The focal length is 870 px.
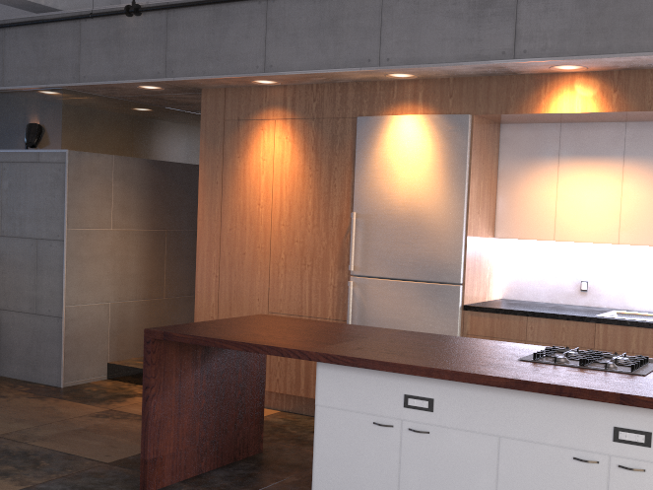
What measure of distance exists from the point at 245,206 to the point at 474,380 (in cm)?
385

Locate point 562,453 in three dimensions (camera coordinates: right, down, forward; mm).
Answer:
(1075, 944, 3894)

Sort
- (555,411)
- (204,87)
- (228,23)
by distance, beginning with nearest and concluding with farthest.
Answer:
(555,411), (228,23), (204,87)

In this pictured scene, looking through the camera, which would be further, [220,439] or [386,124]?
[386,124]

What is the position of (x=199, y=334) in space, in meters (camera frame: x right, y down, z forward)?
(-0.71, 0.50, 4.92)

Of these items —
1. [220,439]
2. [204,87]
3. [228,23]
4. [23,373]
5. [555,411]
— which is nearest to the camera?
[555,411]

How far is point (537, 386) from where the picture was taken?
3834mm

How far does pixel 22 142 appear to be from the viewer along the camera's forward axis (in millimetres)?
8371

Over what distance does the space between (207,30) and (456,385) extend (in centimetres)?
406

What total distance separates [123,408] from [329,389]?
127 inches

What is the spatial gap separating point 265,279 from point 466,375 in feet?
11.7

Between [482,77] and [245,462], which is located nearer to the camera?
[245,462]

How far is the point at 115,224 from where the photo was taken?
332 inches

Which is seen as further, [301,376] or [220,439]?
[301,376]

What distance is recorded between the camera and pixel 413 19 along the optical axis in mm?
6083

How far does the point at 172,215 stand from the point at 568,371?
18.9 feet

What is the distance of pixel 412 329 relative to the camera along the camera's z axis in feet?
21.5

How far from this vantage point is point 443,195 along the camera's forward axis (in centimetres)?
644

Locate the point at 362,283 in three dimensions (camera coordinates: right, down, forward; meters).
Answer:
(0.29, 0.30, 6.81)

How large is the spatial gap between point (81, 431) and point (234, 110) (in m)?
2.92

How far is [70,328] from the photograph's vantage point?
8.02 meters

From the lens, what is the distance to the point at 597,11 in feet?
17.7

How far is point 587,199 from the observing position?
6.47 meters
